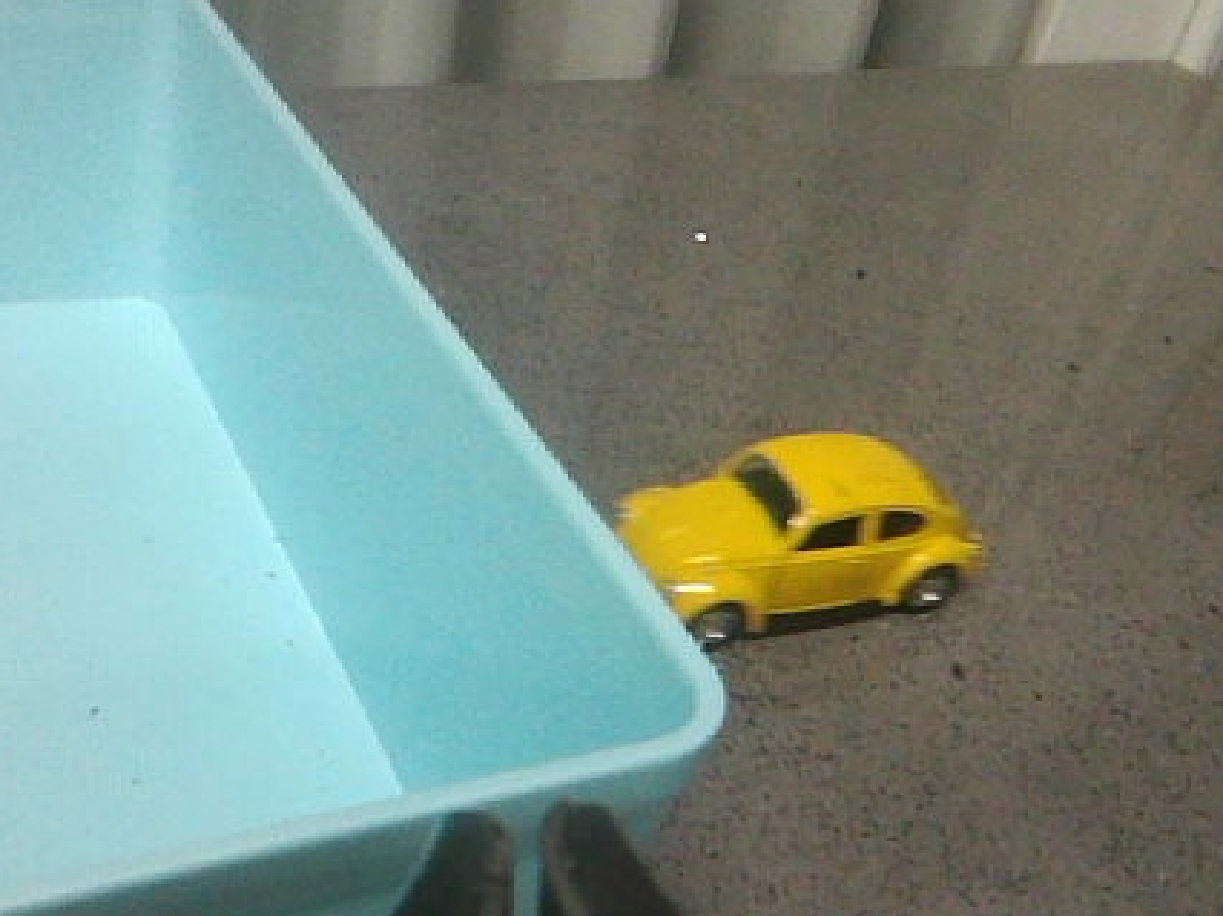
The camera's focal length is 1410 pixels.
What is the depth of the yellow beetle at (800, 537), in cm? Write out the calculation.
Actual span ≈ 4.6 cm
Edges: (784, 436), (812, 609)
Span in the image = sqrt((812 - 784)^2 + (609 - 436)^2) = 175 px
Distance from the camera = focal length * actual span / span in the image = 1410 * 4.6 / 175 = 37.1 cm
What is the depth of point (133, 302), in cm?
42.6
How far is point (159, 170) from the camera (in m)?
0.402
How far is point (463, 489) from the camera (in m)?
0.250
